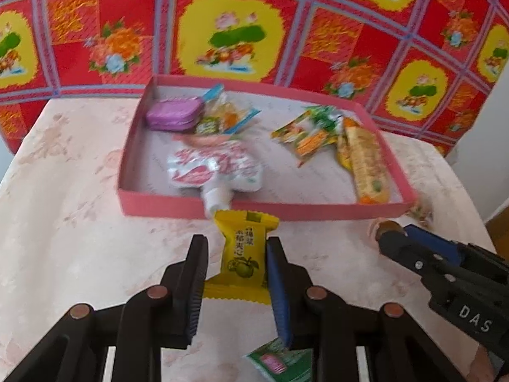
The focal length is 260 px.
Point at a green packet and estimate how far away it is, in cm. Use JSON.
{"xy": [286, 369], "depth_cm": 11.6}
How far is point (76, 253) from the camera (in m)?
0.16
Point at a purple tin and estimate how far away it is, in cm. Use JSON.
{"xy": [172, 112], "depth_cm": 23.8}
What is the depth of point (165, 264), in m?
0.17
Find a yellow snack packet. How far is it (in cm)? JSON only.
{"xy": [242, 260], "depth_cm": 10.7}
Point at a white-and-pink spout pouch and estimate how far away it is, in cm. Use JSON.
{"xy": [210, 167], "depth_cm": 18.5}
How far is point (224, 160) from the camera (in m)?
0.19
